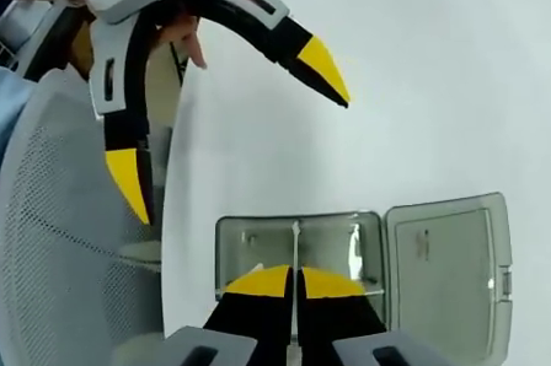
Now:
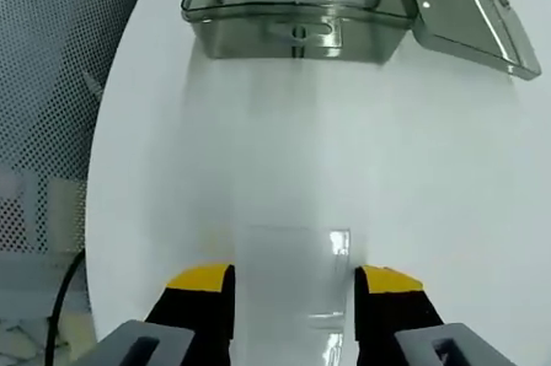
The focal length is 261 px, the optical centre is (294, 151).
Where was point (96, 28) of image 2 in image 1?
[131, 301]
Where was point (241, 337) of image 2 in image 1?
out of view
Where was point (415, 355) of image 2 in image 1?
on the gripper
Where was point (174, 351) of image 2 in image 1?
on the gripper
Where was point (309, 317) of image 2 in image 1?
out of view
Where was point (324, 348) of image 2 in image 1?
out of view
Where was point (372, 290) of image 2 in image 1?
on the gripper
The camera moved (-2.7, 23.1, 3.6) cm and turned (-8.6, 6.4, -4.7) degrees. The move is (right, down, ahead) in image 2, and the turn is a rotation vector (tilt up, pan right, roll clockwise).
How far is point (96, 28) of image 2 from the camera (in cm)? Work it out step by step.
Match in image 1: (131, 301)
Lens distortion: too large to triangulate
Depth ≈ 17.1 cm
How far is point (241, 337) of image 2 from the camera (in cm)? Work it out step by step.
Match in image 1: out of view, so can't triangulate
Depth ≈ 11.1 cm
